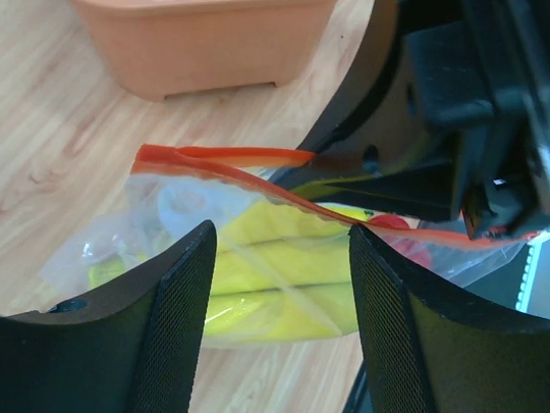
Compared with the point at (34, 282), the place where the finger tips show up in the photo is higher.
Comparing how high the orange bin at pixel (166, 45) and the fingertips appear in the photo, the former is higher.
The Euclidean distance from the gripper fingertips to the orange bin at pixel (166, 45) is 25 centimetres.
